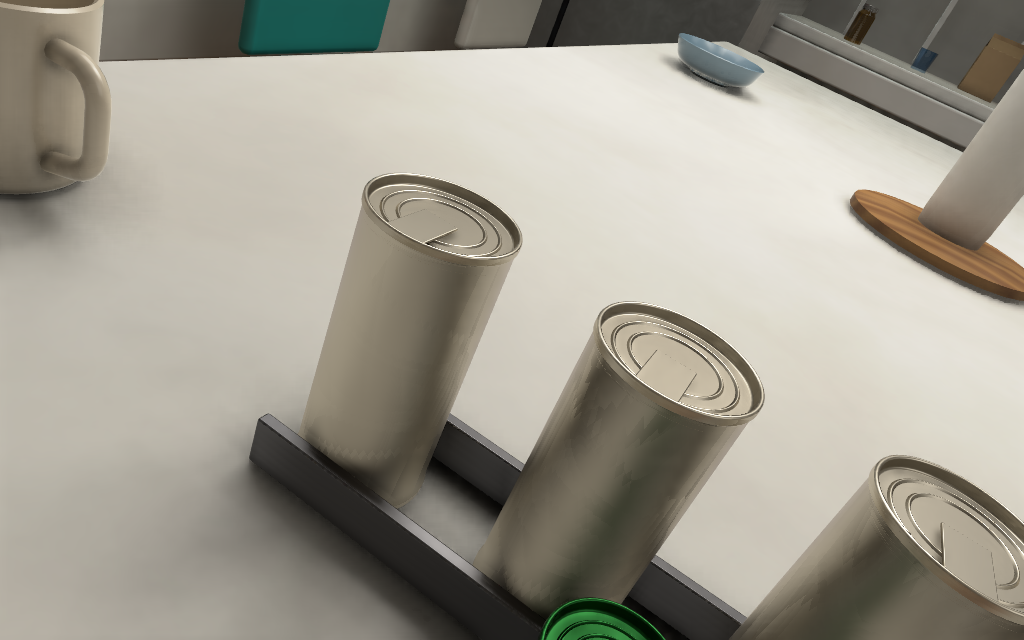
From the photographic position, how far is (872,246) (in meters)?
0.88

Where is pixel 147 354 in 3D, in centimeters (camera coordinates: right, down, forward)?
(-15.6, 1.5, 31.2)

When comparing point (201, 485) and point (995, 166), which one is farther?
point (995, 166)

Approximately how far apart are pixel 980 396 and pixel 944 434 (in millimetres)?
118

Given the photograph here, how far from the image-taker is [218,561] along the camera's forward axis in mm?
246

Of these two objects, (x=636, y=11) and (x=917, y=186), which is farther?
(x=636, y=11)

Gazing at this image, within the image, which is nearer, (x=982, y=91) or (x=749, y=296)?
(x=749, y=296)

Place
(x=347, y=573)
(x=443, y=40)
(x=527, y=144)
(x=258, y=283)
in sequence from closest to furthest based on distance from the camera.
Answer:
(x=347, y=573), (x=258, y=283), (x=527, y=144), (x=443, y=40)

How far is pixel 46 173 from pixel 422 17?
83.12 inches

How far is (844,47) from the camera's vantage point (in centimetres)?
268.2

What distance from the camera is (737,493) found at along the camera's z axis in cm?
38.0

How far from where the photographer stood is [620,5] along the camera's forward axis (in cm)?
253.1

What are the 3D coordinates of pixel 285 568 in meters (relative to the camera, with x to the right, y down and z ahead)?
(-0.078, 0.086, 0.252)

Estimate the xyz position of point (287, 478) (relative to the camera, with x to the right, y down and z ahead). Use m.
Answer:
(-0.085, 0.060, 0.277)

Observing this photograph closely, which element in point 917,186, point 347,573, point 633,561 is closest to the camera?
point 633,561

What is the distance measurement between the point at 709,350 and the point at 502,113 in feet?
1.97

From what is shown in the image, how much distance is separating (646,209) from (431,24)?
190.0 centimetres

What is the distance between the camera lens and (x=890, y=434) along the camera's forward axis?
1.627 ft

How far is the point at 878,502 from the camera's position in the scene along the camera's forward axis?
0.643 ft

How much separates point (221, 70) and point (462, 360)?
0.47 metres

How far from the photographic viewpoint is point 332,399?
261 mm

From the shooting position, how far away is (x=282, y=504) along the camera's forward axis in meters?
0.27

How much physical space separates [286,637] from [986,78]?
3.36 m
